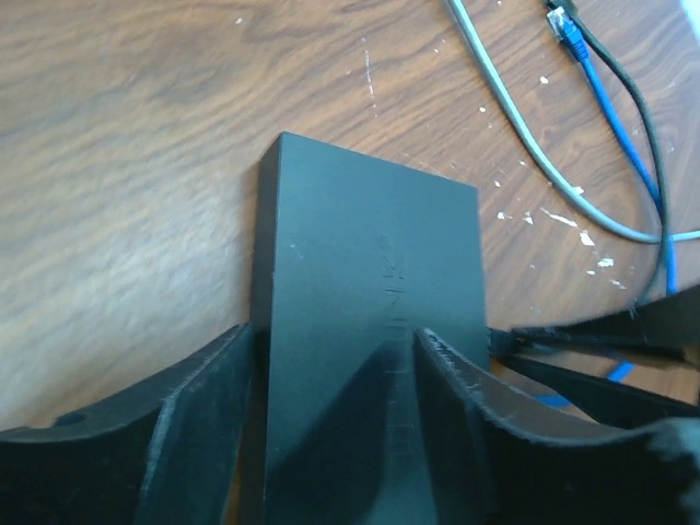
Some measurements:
Horizontally speaking, is the dark grey switch box at pixel 368,251 right of the tool tip? Write 1 for yes and 0 for no. Answer: 1
How much does the wrist need to advance for the fingertips to be even with the dark grey switch box at pixel 368,251? Round it. Write numbers in words. Answer: Three centimetres.
